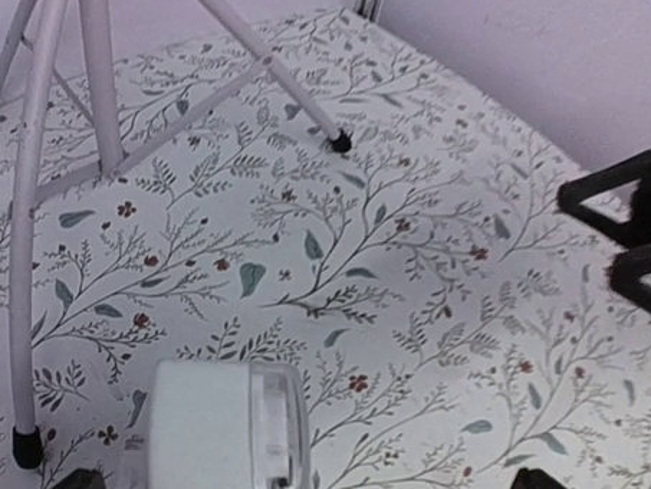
Checking: how far is the surface at column 410, row 256 from my camera right now?
A. 49.4 in B. 16.4 in C. 28.5 in
Answer:
B.
Judging from the image, how far is the surface at column 450, row 263 from the surface at column 322, row 331?
A. 3.3 in B. 5.5 in
Answer:
B.
In this picture, how far from the camera is the surface at column 500, row 472?
A. 20.0 in B. 12.0 in
Answer:
B.
In three-dimensional space, how far apart are the surface at column 410, row 256 and the surface at column 293, row 390?
A. 8.5 in B. 17.8 in C. 12.3 in
Answer:
C.
Estimate the distance that separates the surface at column 210, row 183 and the surface at column 500, row 472.
A. 6.0 in B. 8.9 in C. 13.2 in D. 4.0 in
Answer:
C.
What's the z-distance of the surface at column 450, row 263 from the camera?
A. 33.8 in B. 16.6 in
Answer:
B.
Distance of the surface at column 344, row 291 from the lens?
A. 7.1 in B. 15.0 in
Answer:
B.
